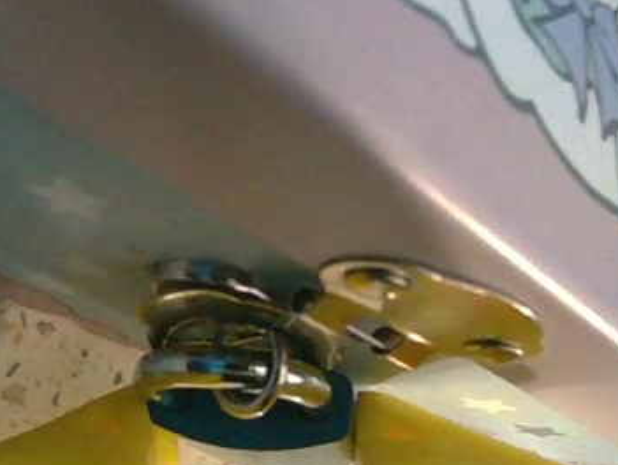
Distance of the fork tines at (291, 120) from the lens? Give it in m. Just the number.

Fork tines not found

